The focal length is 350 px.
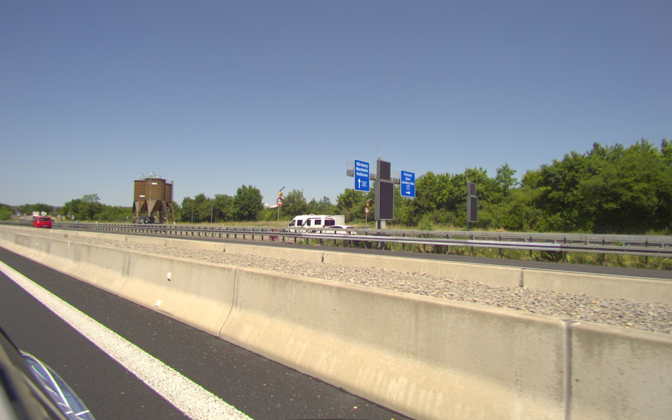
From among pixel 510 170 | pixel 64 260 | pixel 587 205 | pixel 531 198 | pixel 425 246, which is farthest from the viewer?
pixel 510 170

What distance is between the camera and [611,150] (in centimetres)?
4533

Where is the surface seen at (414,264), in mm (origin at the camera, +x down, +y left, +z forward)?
(2010, -3115, 12924)

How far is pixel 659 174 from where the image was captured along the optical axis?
119ft

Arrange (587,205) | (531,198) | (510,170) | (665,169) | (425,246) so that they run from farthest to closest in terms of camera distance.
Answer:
(510,170) → (531,198) → (587,205) → (665,169) → (425,246)

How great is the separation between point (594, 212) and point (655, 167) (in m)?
7.47

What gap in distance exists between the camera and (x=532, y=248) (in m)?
15.6

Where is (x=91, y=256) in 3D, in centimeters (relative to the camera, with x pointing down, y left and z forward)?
(106, 554, 809)

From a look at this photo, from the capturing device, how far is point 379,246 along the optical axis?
898 inches

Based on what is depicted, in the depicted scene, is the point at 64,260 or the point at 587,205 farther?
the point at 587,205

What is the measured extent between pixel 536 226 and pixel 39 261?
51.3m

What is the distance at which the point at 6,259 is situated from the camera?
1323cm

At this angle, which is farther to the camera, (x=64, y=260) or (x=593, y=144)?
(x=593, y=144)

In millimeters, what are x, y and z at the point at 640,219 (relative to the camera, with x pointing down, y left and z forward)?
(1152, -33841, 38152)

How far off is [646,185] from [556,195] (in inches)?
362

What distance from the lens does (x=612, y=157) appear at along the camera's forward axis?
42.6 m

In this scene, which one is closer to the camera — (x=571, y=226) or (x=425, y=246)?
(x=425, y=246)

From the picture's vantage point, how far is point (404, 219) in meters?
69.3

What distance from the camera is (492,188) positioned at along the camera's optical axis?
187 ft

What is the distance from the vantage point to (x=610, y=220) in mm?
39671

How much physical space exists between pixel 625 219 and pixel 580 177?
6489mm

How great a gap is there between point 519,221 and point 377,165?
35.3 meters

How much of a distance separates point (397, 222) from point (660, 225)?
40.4 meters
